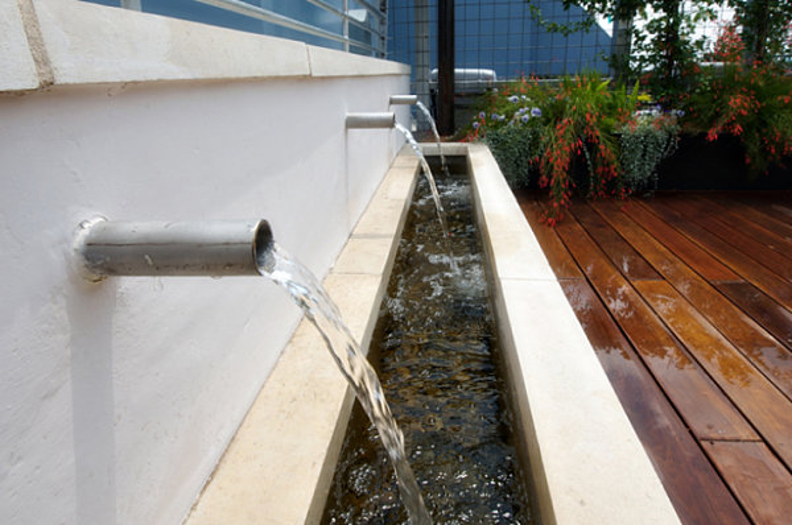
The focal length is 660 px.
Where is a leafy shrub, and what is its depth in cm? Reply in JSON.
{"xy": [646, 149], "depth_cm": 365.4}
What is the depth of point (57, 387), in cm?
110.5
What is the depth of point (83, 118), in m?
1.142
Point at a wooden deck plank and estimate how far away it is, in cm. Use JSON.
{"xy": [656, 344], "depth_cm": 199.7}
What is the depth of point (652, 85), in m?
4.369
